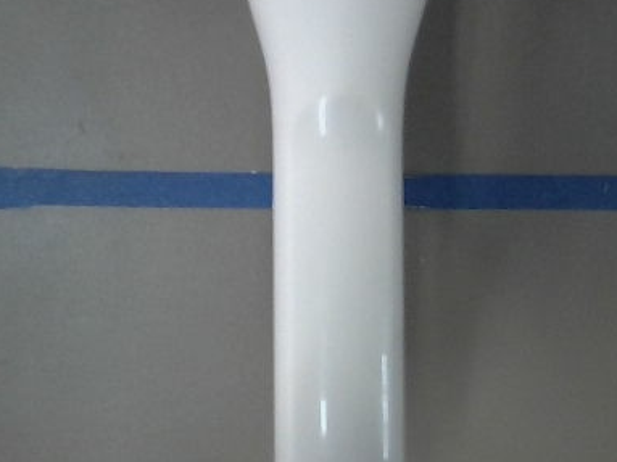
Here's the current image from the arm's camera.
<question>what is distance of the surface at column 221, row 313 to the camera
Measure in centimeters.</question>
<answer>~20.8 centimeters</answer>
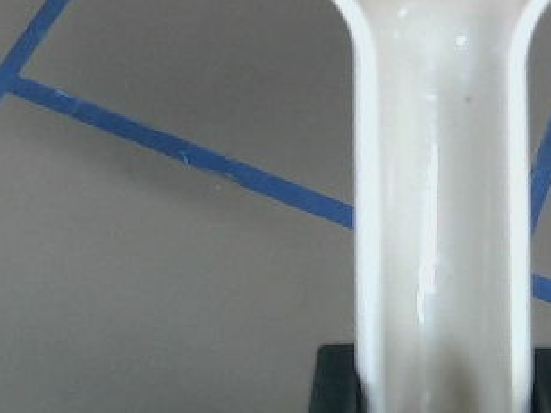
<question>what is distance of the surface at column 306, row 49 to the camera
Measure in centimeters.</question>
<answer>~41.9 centimeters</answer>
